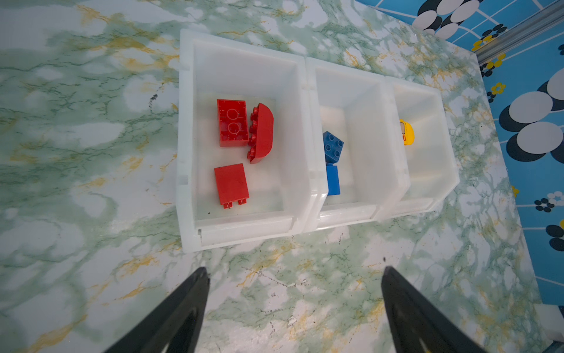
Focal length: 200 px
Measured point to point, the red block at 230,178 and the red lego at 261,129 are 6.3 centimetres apart.
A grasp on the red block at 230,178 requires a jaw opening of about 3.2 centimetres.
